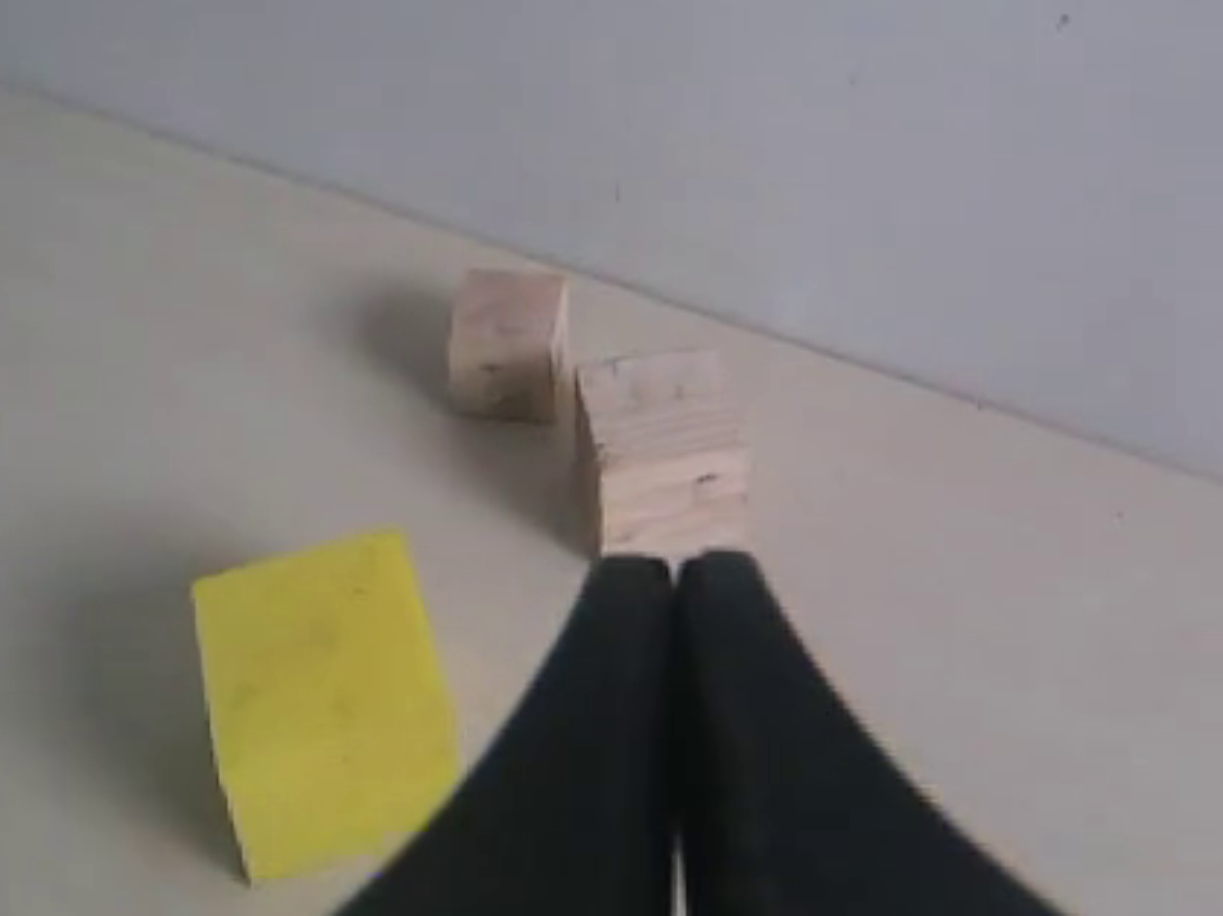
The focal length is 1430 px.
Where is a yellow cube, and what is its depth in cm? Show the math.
Location: (322, 675)
Edges: (285, 558), (367, 853)
Apparent span = √((367 − 285)² + (853 − 558)²) = 306 px
Actual span ≈ 8.5 cm
Depth = focal length × actual span / apparent span = 1430 × 8.5 / 306 = 39.7 cm
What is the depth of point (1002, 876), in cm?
7.2
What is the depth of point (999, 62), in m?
0.461
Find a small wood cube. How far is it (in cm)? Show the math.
Location: (509, 316)
Edges: (503, 419), (511, 274)
Apparent span = √((511 − 503)² + (419 − 274)²) = 145 px
Actual span ≈ 5.5 cm
Depth = focal length × actual span / apparent span = 1430 × 5.5 / 145 = 54.2 cm
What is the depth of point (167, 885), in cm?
40.0
